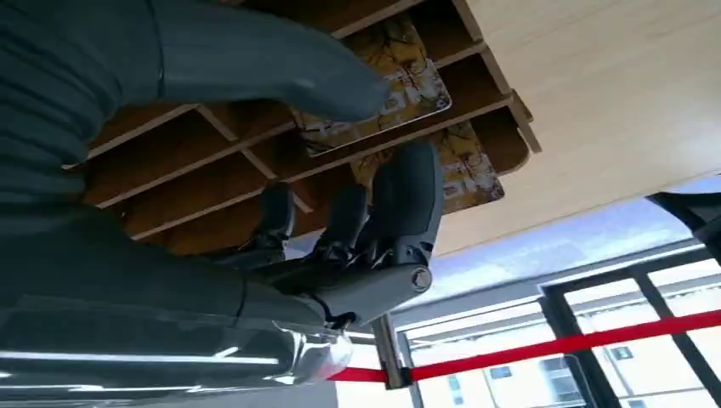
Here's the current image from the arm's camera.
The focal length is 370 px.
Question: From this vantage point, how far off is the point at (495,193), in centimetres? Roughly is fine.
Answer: 16 cm.

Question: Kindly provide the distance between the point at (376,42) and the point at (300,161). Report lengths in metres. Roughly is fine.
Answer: I get 0.06 m.

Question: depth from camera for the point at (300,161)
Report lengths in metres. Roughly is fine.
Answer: Maybe 0.17 m.

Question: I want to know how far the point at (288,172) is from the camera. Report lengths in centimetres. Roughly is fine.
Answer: That's 17 cm.

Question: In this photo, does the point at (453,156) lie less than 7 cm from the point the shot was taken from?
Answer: No.

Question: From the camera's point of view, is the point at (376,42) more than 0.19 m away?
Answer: No.

